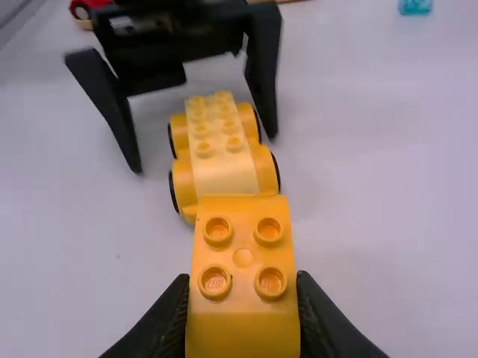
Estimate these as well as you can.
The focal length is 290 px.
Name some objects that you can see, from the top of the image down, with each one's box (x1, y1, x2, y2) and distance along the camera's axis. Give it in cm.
- yellow toy car base: [170, 92, 280, 224], 15.8 cm
- yellow toy car base: [186, 195, 300, 358], 8.3 cm

